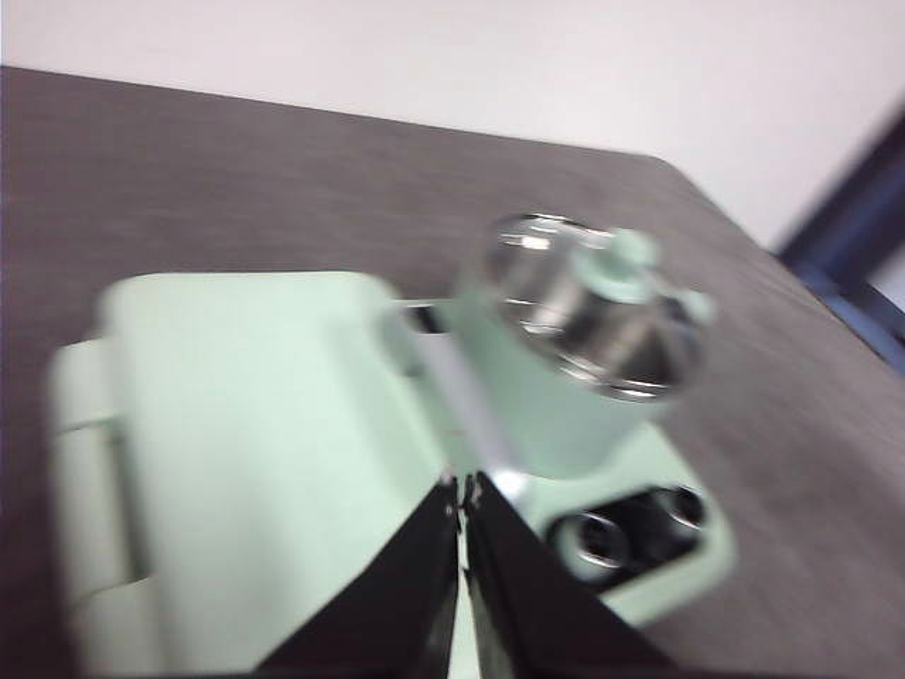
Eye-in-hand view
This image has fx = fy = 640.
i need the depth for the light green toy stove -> about 28.9 cm
